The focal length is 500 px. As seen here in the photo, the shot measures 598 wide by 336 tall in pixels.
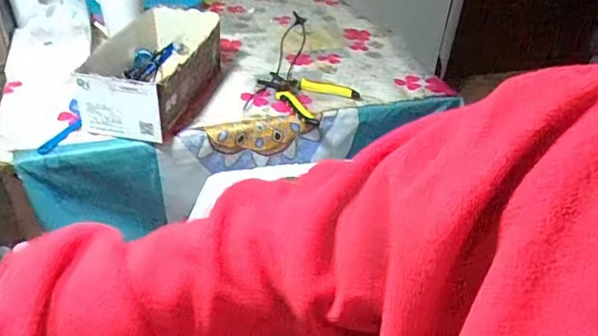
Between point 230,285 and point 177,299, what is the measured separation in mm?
36

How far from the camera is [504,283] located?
0.226 meters

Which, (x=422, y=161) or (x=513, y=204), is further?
(x=422, y=161)

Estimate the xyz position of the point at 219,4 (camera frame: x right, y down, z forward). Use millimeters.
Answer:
(-166, -341, 1030)

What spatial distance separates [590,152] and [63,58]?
79.5 centimetres

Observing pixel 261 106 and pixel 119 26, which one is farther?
pixel 119 26

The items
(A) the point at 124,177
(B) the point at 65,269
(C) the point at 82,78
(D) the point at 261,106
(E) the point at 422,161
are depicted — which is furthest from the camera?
(D) the point at 261,106

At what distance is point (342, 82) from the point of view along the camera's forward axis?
843 millimetres

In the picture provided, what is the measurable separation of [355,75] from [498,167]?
672mm

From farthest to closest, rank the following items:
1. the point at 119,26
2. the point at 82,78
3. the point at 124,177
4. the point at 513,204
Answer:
the point at 119,26 → the point at 124,177 → the point at 82,78 → the point at 513,204

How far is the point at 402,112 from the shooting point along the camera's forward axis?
2.696ft

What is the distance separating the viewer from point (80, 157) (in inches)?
26.12

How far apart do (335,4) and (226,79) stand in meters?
0.425

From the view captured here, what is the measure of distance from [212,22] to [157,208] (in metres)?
0.309

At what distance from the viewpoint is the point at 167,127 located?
2.222 ft

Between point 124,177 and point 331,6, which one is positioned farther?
point 331,6

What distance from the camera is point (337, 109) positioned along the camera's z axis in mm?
792

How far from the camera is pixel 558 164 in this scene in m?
0.218

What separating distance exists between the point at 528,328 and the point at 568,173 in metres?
0.069

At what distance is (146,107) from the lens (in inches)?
25.77

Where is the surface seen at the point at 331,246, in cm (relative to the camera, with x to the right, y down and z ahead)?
(2.0, 4.9, 31.2)

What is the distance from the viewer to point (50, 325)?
29.8cm

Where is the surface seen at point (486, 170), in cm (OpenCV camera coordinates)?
(8.6, 0.1, 22.9)
